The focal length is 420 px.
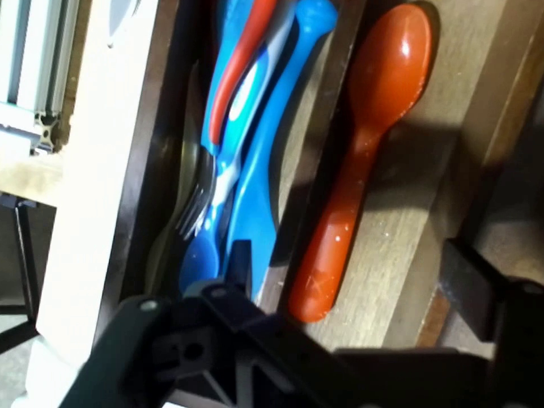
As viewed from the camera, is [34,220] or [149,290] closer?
[149,290]

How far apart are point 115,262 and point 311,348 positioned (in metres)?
0.126

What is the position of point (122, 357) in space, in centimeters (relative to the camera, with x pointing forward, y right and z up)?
(9.1, -3.3, -3.4)

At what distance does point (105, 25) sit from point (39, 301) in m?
0.935

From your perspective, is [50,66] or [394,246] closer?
[394,246]

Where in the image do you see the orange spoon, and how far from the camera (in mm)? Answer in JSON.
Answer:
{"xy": [361, 148], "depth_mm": 198}

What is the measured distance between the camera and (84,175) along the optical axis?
0.972 ft

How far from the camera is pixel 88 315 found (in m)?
0.297

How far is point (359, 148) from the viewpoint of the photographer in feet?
0.650

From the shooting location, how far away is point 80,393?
8.2 cm

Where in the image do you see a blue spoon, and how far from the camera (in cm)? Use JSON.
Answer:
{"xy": [199, 258], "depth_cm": 21.3}

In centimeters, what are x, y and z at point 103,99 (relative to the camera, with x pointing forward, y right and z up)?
(28.2, -11.3, 7.1)

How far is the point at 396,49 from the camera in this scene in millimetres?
187

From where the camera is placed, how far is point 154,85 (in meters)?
0.170

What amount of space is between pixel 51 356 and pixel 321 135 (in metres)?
0.292

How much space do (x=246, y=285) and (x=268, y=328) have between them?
3.6 cm

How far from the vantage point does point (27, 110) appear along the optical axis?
0.321 metres

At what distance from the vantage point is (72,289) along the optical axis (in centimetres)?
30.8
